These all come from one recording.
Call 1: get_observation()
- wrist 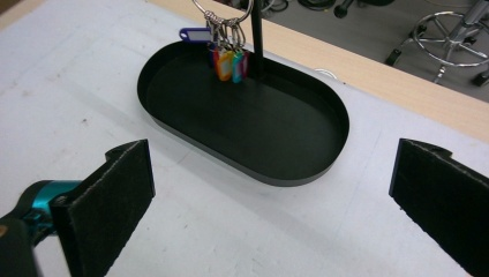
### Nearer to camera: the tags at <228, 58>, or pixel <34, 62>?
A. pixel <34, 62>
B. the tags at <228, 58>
B

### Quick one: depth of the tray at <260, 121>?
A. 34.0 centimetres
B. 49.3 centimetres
A

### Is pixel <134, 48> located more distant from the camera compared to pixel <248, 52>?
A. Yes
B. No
A

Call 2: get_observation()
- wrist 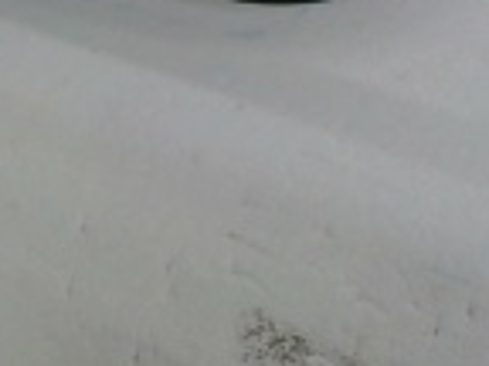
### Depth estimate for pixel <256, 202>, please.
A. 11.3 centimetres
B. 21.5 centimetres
B

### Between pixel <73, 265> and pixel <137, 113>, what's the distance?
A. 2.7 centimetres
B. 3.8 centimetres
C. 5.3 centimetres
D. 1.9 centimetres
C

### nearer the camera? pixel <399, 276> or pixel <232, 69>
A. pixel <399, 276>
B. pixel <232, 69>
A

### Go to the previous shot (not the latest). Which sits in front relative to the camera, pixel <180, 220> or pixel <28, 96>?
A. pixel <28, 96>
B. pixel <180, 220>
B

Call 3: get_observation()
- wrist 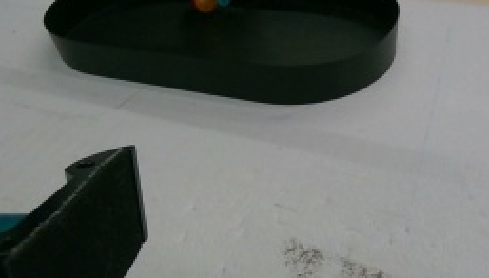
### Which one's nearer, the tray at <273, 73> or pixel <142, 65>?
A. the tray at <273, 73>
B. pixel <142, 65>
A

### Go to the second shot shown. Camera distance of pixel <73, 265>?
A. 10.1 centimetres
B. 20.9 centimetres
B

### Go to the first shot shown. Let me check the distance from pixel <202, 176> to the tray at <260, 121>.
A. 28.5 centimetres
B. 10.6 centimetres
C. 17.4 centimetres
B

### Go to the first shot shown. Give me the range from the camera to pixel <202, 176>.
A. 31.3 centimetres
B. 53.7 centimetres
A

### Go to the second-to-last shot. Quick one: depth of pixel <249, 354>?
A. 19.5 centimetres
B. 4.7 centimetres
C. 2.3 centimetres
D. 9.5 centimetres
A

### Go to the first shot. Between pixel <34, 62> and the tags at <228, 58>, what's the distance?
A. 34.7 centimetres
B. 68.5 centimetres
A

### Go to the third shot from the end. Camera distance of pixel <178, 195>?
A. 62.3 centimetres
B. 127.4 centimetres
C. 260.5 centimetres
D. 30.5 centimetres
D

